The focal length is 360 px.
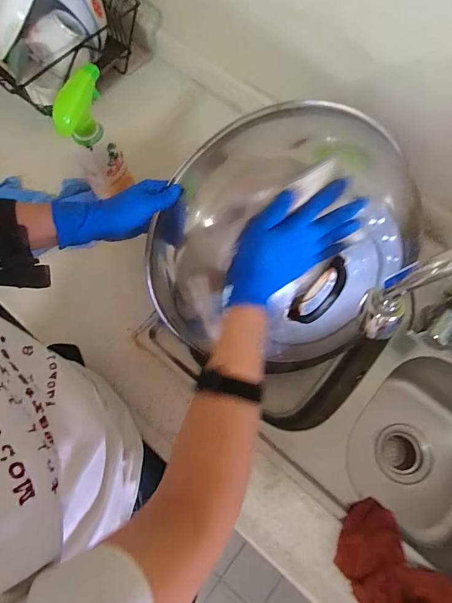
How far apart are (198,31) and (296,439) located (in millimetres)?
771

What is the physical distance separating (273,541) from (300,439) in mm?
142

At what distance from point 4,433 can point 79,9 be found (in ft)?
2.27

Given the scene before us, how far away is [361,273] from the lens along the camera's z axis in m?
0.50

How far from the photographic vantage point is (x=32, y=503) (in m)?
0.22

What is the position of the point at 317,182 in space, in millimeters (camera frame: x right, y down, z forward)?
(100, -131, 397)

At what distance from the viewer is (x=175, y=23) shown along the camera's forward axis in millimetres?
729

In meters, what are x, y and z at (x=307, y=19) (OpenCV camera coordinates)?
(0.120, -0.412, 0.529)

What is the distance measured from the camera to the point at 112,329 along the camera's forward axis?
73.1 cm

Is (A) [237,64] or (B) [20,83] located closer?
(B) [20,83]

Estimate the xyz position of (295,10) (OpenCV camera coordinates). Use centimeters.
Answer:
(10.4, -43.2, 53.6)

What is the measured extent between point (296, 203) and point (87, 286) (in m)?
0.49

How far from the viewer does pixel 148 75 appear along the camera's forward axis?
0.78 metres

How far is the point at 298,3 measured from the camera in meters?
0.53

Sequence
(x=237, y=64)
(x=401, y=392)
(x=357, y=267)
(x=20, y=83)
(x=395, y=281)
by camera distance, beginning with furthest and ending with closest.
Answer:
(x=401, y=392) > (x=237, y=64) > (x=20, y=83) > (x=357, y=267) > (x=395, y=281)

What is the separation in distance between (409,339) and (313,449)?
0.835 ft

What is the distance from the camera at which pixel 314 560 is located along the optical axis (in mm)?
498

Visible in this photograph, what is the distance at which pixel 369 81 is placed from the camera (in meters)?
0.52

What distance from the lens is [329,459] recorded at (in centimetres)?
57.4

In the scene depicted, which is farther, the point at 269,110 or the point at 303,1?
the point at 303,1

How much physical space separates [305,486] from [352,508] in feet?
0.25

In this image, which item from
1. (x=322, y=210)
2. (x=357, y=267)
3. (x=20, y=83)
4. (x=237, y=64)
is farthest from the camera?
(x=237, y=64)

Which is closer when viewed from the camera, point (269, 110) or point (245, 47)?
point (269, 110)
